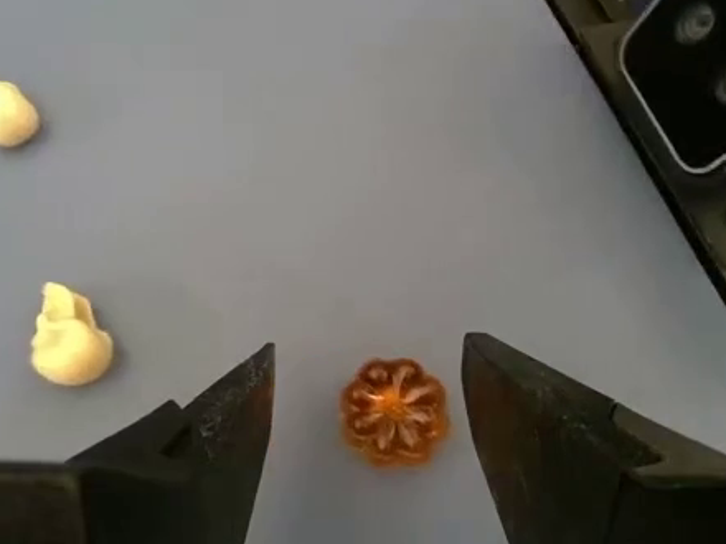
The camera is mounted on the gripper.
Q1. how far is the spot at (56, 60) from the spot at (192, 94) in real life
Report lengths in centimetres.
A1. Approximately 4.5 centimeters

Q2. Please determine whether the spot at (456, 468) is closer to the camera than the spot at (56, 60). Answer yes or no.
A2. Yes

Q3. Compute the norm of the vector from the spot at (454, 104) to the spot at (43, 370). Report lengths in centimetres.
A3. Approximately 12.6 centimeters

